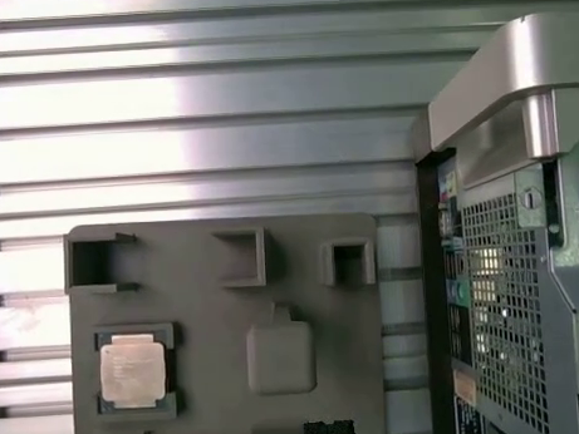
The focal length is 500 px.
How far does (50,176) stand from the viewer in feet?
1.191

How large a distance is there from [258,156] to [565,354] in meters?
0.238

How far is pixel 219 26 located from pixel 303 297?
206 mm

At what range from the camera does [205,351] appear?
0.345m

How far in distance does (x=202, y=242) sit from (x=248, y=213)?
0.038 metres

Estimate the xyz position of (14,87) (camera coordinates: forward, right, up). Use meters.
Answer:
(0.370, -0.200, 0.094)

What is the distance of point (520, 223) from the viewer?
0.227 meters

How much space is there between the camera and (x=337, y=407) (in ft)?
1.125

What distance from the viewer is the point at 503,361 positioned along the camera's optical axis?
0.254m

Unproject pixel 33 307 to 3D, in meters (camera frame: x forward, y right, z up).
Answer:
(0.354, -0.184, -0.065)

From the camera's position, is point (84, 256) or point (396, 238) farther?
point (396, 238)

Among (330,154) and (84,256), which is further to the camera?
(330,154)

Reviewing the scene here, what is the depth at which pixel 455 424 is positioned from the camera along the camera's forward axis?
0.331 meters

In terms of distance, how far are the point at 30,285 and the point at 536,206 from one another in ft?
1.083

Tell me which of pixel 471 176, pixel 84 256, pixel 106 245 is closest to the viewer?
pixel 471 176

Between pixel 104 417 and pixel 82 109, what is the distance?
21.8cm

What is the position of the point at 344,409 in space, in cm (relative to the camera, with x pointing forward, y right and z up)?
(34.3, 3.9, -13.6)

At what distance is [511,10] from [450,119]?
0.526ft

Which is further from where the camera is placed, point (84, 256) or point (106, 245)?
point (106, 245)

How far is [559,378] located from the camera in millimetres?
198

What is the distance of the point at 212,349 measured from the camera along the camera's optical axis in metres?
0.345

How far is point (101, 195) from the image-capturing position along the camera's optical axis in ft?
1.188

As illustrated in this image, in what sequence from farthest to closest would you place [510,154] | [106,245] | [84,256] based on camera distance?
[106,245] > [84,256] > [510,154]
